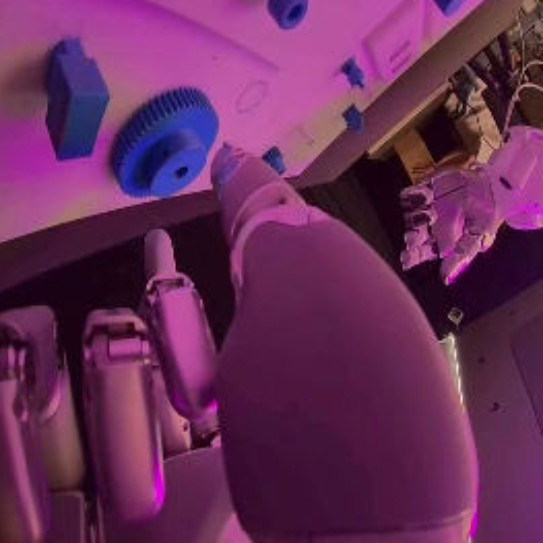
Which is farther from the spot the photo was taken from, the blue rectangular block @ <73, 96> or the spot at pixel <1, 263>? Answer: spot at pixel <1, 263>
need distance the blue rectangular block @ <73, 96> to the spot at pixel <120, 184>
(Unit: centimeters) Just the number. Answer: 7.3
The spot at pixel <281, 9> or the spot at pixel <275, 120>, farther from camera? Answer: spot at pixel <275, 120>
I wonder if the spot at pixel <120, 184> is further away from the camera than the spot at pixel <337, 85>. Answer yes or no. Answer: No
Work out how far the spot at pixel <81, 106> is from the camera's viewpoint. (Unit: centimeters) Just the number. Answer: 6.1
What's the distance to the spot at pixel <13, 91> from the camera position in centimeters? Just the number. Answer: 5.9
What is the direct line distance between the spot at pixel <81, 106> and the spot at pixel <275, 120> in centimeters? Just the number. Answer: 17.8
